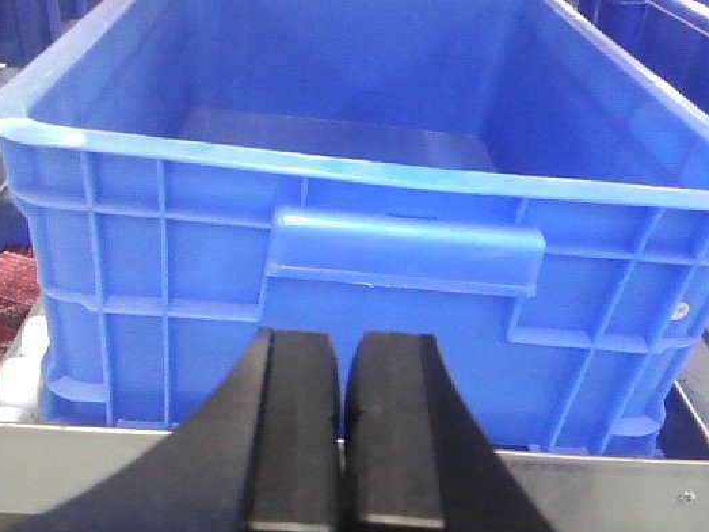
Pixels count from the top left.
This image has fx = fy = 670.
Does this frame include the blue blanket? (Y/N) N
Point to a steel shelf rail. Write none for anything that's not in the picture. (667, 498)
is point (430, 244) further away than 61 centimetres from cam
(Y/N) N
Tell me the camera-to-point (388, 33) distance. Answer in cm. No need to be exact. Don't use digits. sixty-three centimetres
